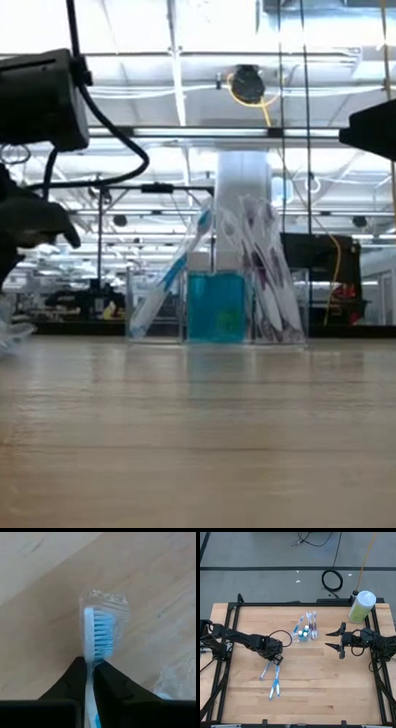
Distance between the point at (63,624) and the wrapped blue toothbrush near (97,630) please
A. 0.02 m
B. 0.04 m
A
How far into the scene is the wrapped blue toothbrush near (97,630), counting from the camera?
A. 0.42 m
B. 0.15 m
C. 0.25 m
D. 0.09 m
D
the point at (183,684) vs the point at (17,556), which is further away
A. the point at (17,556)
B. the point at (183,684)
B
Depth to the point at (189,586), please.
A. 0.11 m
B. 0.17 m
A
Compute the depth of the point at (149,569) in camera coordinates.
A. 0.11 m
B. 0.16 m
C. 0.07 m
A
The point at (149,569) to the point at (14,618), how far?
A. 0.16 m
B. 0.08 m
B
